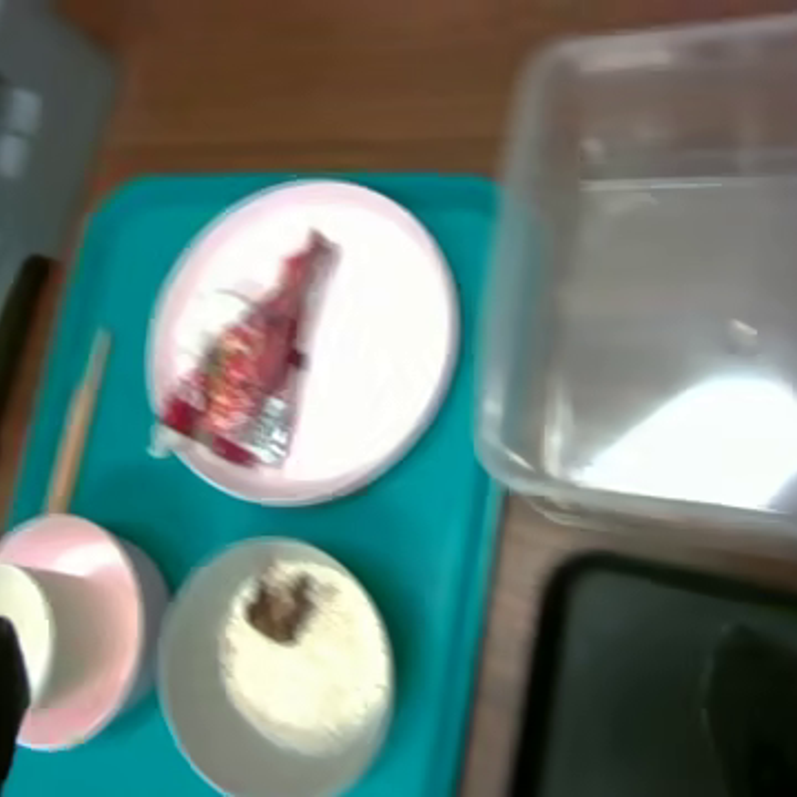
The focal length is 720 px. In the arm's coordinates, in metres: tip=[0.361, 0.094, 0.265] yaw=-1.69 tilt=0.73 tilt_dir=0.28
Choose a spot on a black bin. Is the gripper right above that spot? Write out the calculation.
Black bin: pixel (634, 685)
Going straight down, the gripper lands at: (549, 590)
Error right in the picture ≈ 0.035 m
Error up in the picture ≈ -0.040 m
Picture right, in the arm's axes = (cos(yaw), sin(yaw)) = (cos(-1.69), sin(-1.69)) = (-0.119, -0.993)
Picture up, in the arm's axes = (-sin(yaw), cos(yaw)) = (0.993, -0.119)
Move = error right · picture right + error up · picture up = 0.035 · (-0.119, -0.993) + (-0.040) · (0.993, -0.119) = (-0.044, -0.030) m
Target = tip + move = (0.361, 0.094) + (-0.044, -0.030) = (0.317, 0.064) m
Length of the move = √((-0.044)² + (-0.030)²) = 0.053 m
Lined up (within 0.02 m)? 0.053 ≥ 0.02, so no
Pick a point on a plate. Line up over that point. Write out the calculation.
Plate: pixel (392, 333)
Going straight down, the gripper lands at: (549, 590)
Error right in the picture ≈ -0.074 m
Error up in the picture ≈ 0.134 m
Picture right, in the arm's axes = (cos(yaw), sin(yaw)) = (cos(-1.69), sin(-1.69)) = (-0.119, -0.993)
Picture up, in the arm's axes = (-sin(yaw), cos(yaw)) = (0.993, -0.119)
Move = error right · picture right + error up · picture up = -0.074 · (-0.119, -0.993) + 0.134 · (0.993, -0.119) = (0.142, 0.058) m
Target = tip + move = (0.361, 0.094) + (0.142, 0.058) = (0.503, 0.152) m
Length of the move = √(0.142² + 0.058²) = 0.153 m
Lined up already (within 0.02 m)? 0.153 ≥ 0.02, so no
